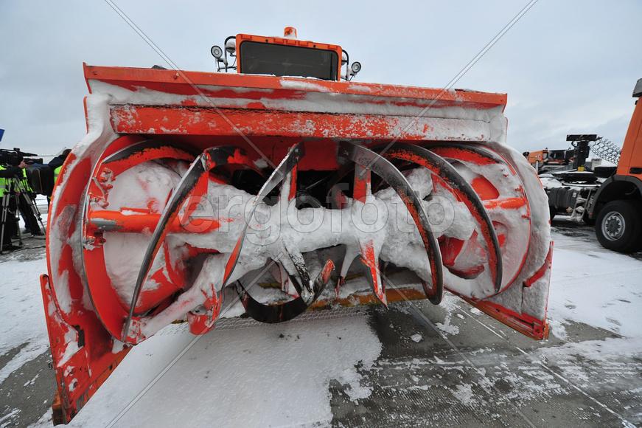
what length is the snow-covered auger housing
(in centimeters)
The real-world length of the snow-covered auger housing comes to approximately 316cm.
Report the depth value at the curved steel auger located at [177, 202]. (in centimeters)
The z-distance from the camera to the curved steel auger located at [177, 202] is 180cm.
